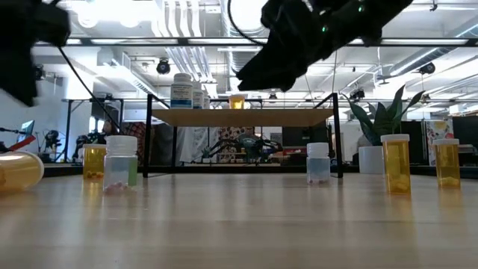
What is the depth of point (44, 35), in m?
0.33
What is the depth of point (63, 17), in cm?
32.7
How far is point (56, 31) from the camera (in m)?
0.33
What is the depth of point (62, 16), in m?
0.33
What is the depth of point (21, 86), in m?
0.27
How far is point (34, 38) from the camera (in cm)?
28.3
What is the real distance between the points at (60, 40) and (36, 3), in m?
0.09
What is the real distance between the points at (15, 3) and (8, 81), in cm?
9.1
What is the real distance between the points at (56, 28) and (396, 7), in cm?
47.1
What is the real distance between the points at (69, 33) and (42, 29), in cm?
2.9
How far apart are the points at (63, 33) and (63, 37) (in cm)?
0.9
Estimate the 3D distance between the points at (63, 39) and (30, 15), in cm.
4.9
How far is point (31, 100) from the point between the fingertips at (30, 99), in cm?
1.0
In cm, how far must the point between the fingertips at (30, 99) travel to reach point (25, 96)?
1.2
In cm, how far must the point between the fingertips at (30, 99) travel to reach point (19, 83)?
2.3
